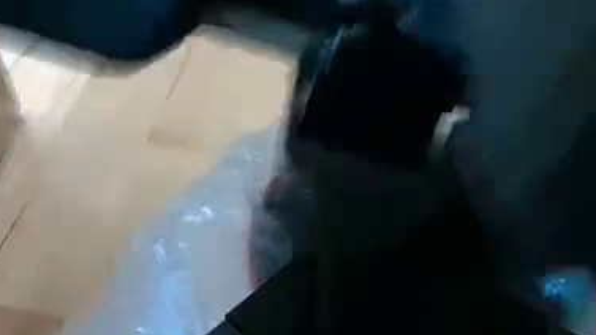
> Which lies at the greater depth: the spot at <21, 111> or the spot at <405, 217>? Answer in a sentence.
The spot at <21, 111> lies farther out.
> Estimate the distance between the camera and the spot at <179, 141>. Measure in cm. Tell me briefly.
Looks like 27.3 centimeters.
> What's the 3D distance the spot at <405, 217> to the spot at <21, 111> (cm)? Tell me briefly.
Estimated: 24.3 centimeters.
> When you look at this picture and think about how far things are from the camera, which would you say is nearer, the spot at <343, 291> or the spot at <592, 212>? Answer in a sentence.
The spot at <592, 212> is closer.
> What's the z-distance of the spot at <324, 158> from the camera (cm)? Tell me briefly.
Close to 10.5 centimeters.
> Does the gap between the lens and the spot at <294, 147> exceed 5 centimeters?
yes
